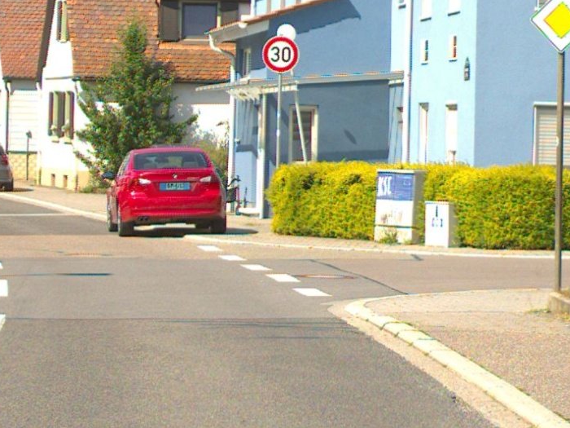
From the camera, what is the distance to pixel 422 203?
41991mm

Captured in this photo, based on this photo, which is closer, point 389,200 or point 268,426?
point 268,426

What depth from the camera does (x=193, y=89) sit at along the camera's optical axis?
76881 mm

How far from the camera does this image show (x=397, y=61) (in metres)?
55.6

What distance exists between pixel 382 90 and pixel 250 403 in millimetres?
39907

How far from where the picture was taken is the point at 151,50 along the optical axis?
7621 cm

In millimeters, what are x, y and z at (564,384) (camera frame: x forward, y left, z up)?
(16819, -1687, -1019)

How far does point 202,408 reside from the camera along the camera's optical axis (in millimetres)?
15702

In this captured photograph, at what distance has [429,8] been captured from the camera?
54.3 meters

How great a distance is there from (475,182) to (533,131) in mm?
4364

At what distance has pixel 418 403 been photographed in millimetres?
15953

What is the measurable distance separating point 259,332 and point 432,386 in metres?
5.04

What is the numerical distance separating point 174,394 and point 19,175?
59982 mm

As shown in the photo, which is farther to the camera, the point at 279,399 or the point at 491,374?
the point at 491,374

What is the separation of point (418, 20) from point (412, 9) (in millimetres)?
272

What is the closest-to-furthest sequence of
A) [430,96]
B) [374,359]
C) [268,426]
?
1. [268,426]
2. [374,359]
3. [430,96]

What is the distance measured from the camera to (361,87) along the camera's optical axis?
182ft

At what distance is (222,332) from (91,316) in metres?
2.67

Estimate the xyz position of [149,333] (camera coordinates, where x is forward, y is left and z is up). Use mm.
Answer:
(22035, 1071, -930)

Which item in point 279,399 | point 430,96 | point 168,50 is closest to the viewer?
point 279,399

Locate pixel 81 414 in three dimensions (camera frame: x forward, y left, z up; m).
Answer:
(15.39, 1.12, -1.10)

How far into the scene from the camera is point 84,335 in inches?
865

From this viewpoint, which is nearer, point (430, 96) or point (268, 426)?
point (268, 426)
